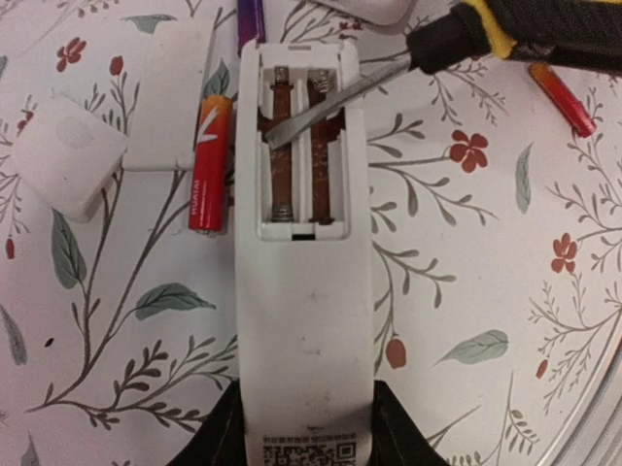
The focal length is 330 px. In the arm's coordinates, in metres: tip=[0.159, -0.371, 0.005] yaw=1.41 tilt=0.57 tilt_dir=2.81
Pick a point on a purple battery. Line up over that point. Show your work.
Purple battery: at (250, 21)
Where the gripper would land: (308, 391)
Error right in the picture ≈ -0.023 m
Error up in the picture ≈ 0.128 m
Picture right, in the arm's axes = (cos(yaw), sin(yaw)) = (cos(1.41), sin(1.41)) = (0.160, 0.987)
Picture up, in the arm's axes = (-sin(yaw), cos(yaw)) = (-0.987, 0.160)
Move = error right * picture right + error up * picture up = -0.023 * (0.160, 0.987) + 0.128 * (-0.987, 0.160) = (-0.130, -0.002) m
Goal = tip + move = (0.159, -0.371) + (-0.130, -0.002) = (0.029, -0.373) m
Length of the move = sqrt((-0.130)^2 + (-0.002)^2) = 0.130 m
Lined up before moving (within 0.02 m)? 0.130 >= 0.02, so no
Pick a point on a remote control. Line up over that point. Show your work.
Remote control: at (303, 292)
Where the gripper would land: (308, 391)
Error right in the picture ≈ -0.003 m
Error up in the picture ≈ 0.034 m
Picture right, in the arm's axes = (cos(yaw), sin(yaw)) = (cos(1.41), sin(1.41)) = (0.160, 0.987)
Picture up, in the arm's axes = (-sin(yaw), cos(yaw)) = (-0.987, 0.160)
Move = error right * picture right + error up * picture up = -0.003 * (0.160, 0.987) + 0.034 * (-0.987, 0.160) = (-0.034, 0.002) m
Goal = tip + move = (0.159, -0.371) + (-0.034, 0.002) = (0.125, -0.369) m
Length of the move = sqrt((-0.034)^2 + 0.002^2) = 0.034 m
Lined up before moving (within 0.02 m)? 0.034 >= 0.02, so no
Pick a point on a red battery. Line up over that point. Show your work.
Red battery: at (209, 160)
Where the gripper would land: (308, 391)
Error right in the picture ≈ -0.031 m
Error up in the picture ≈ 0.071 m
Picture right, in the arm's axes = (cos(yaw), sin(yaw)) = (cos(1.41), sin(1.41)) = (0.160, 0.987)
Picture up, in the arm's axes = (-sin(yaw), cos(yaw)) = (-0.987, 0.160)
Move = error right * picture right + error up * picture up = -0.031 * (0.160, 0.987) + 0.071 * (-0.987, 0.160) = (-0.075, -0.019) m
Goal = tip + move = (0.159, -0.371) + (-0.075, -0.019) = (0.084, -0.390) m
Length of the move = sqrt((-0.075)^2 + (-0.019)^2) = 0.077 m
Lined up before moving (within 0.02 m)? 0.077 >= 0.02, so no
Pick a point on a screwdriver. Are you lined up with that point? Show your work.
Screwdriver: at (330, 102)
Where the gripper would land: (308, 391)
Error right in the picture ≈ 0.003 m
Error up in the picture ≈ 0.085 m
Picture right, in the arm's axes = (cos(yaw), sin(yaw)) = (cos(1.41), sin(1.41)) = (0.160, 0.987)
Picture up, in the arm's axes = (-sin(yaw), cos(yaw)) = (-0.987, 0.160)
Move = error right * picture right + error up * picture up = 0.003 * (0.160, 0.987) + 0.085 * (-0.987, 0.160) = (-0.083, 0.017) m
Goal = tip + move = (0.159, -0.371) + (-0.083, 0.017) = (0.076, -0.354) m
Length of the move = sqrt((-0.083)^2 + 0.017^2) = 0.085 m
Lined up (within 0.02 m)? 0.085 >= 0.02, so no
